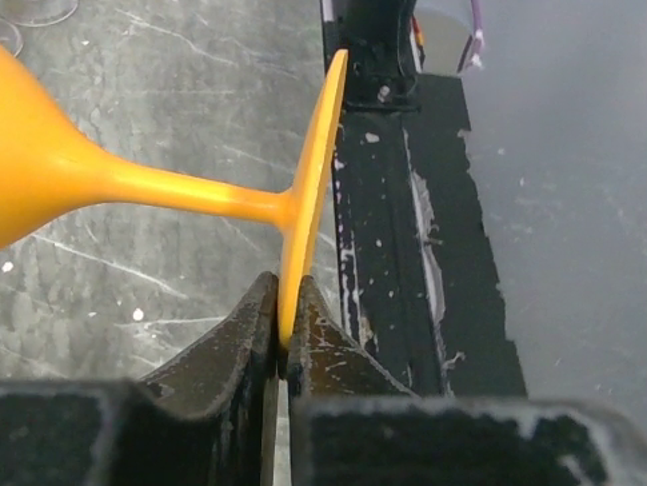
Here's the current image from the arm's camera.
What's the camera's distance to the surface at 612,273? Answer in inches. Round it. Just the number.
17
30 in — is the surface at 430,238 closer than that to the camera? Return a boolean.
true
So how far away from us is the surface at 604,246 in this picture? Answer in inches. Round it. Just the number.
18
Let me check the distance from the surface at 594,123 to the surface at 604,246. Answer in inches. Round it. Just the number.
5
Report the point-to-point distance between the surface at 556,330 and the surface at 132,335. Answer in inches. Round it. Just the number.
11
